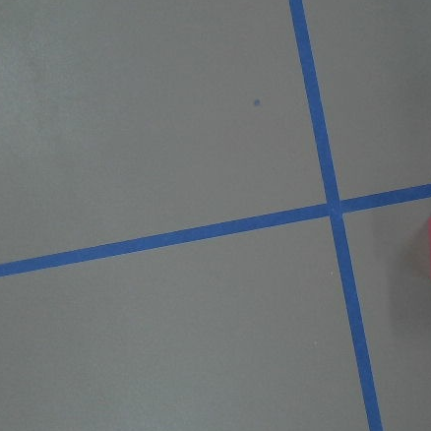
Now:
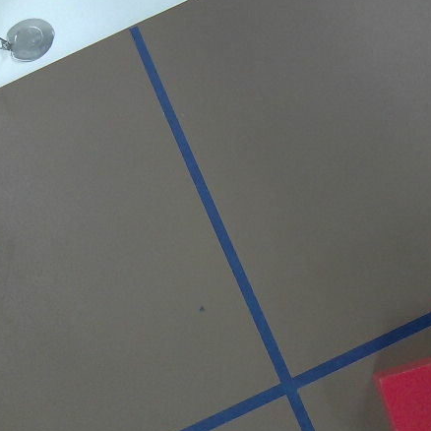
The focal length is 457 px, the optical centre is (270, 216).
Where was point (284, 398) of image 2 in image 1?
[326, 219]
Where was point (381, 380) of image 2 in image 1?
out of view
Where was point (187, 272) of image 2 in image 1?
[248, 55]
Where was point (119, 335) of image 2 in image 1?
[157, 109]
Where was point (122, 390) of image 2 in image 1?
[151, 169]
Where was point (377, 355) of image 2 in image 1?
out of view
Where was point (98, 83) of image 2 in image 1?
out of view
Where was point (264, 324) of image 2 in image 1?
[324, 136]
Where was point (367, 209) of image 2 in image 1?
out of view
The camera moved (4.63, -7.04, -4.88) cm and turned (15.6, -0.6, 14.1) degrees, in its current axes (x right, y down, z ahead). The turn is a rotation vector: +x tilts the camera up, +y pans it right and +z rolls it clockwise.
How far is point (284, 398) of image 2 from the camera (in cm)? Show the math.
In image 1: (326, 219)
Lens distortion: small
With the camera's turn undone = (326, 219) rotated by (-15.6, 0.6, -14.1) degrees = (348, 330)
Parallax in y = 330 - 398 = -68 px
Pixels from centre = 330 - 216 = 114 px
Depth = (focal length * move down - pixels from centre * move ahead) / parallax = (457 * (-7.04) - 114 * (-4.88)) / (-68) = (-3217.28 - (-556.32)) / (-68) = -2660.96 / (-68) = 39.1 cm
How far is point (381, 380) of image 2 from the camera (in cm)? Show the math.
In image 1: out of view, so can't triangulate
Estimated depth ≈ 34.1 cm
